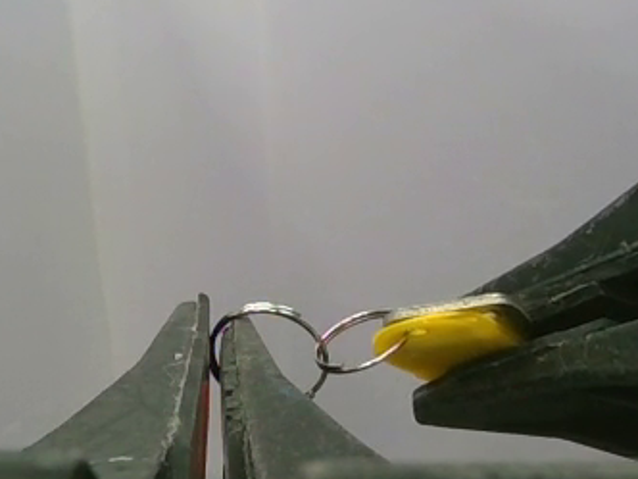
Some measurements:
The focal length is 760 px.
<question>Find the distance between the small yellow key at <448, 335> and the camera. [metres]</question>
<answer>Roughly 0.135 m.</answer>
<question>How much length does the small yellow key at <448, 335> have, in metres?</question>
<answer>It comes to about 0.027 m.</answer>
